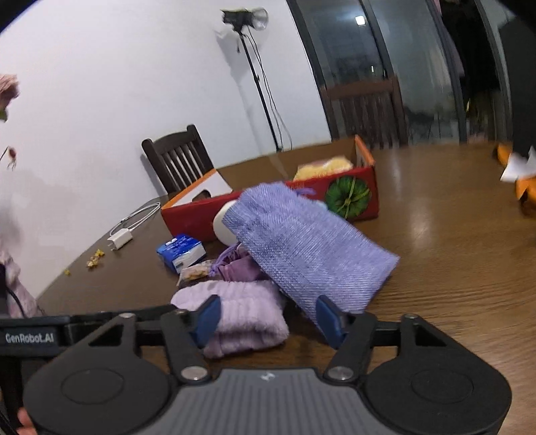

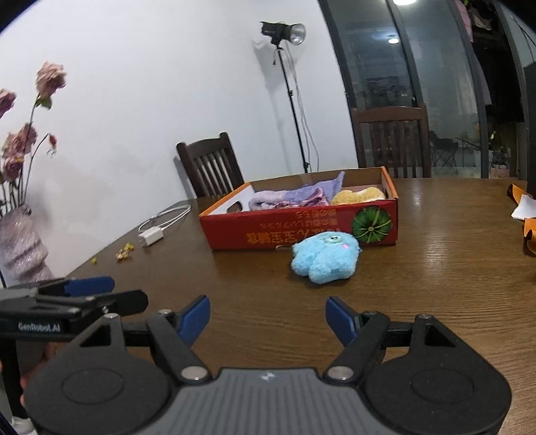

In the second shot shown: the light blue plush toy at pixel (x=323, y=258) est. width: 9.3 centimeters.
